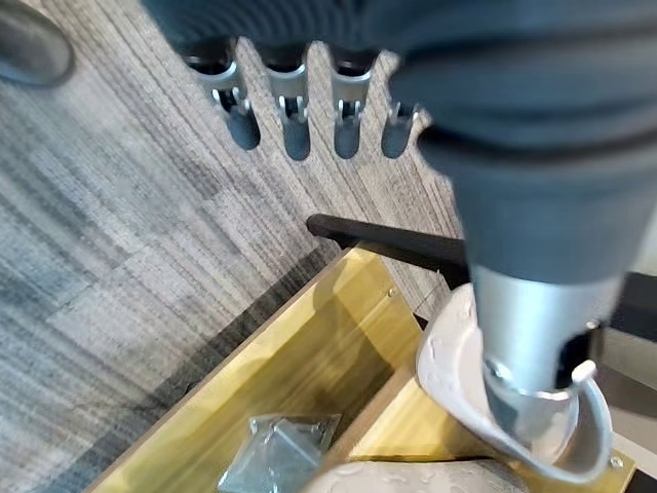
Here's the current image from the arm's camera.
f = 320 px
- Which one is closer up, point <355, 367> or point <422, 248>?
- Point <422, 248>
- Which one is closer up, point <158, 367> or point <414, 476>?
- Point <414, 476>
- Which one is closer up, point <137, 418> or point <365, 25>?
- Point <365, 25>
